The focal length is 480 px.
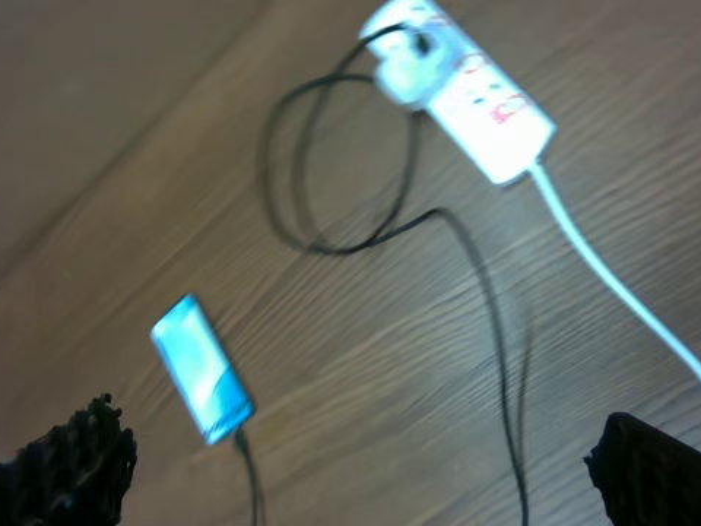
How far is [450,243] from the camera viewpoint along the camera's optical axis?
0.44 meters

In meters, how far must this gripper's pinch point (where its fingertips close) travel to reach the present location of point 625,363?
0.35

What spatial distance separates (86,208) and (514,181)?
555mm

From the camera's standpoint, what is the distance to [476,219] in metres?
0.43

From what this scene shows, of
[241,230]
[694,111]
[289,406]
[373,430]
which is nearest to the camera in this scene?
[694,111]

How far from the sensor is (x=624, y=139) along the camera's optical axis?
0.38 m

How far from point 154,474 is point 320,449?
0.782ft

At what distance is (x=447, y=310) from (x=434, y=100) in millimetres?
191

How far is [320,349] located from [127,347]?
27.8 centimetres

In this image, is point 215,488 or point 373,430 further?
point 215,488

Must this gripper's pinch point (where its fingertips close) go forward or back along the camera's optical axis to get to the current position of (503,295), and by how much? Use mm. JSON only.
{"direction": "forward", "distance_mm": 319}

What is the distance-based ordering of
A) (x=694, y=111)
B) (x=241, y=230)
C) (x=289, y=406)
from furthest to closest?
1. (x=241, y=230)
2. (x=289, y=406)
3. (x=694, y=111)

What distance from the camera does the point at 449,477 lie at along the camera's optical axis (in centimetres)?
43.0

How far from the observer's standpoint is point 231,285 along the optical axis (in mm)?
543

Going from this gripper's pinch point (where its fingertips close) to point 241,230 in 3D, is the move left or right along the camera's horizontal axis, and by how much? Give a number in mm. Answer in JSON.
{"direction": "left", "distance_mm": 126}

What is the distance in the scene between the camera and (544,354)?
39.8 centimetres

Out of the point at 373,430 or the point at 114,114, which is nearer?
the point at 373,430

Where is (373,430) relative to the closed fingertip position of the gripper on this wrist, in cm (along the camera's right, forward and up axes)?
(1.8, 36.9, -12.9)

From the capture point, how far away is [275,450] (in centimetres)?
51.0

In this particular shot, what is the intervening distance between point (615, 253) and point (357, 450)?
30.0 cm

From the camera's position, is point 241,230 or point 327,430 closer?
point 327,430

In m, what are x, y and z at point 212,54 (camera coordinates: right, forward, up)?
(-0.161, 0.561, 0.244)

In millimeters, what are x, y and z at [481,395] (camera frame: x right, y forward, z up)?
(117, 420, -118)

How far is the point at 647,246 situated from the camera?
0.37 m

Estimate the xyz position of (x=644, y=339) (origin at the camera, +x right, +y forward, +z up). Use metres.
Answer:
(0.234, 0.365, -0.061)

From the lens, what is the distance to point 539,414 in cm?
39.8

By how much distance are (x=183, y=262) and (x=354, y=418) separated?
27.6 centimetres
